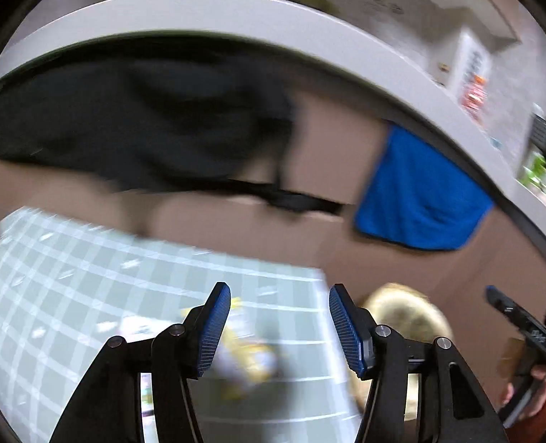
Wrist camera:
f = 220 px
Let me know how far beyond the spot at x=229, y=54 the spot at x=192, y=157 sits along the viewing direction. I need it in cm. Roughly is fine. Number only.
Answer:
6
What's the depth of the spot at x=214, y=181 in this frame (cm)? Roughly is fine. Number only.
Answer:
25
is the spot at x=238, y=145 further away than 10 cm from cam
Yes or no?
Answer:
Yes.
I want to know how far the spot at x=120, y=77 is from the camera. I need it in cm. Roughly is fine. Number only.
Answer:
16
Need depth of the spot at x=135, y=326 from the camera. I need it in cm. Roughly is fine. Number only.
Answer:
19
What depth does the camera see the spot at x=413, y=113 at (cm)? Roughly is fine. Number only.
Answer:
21
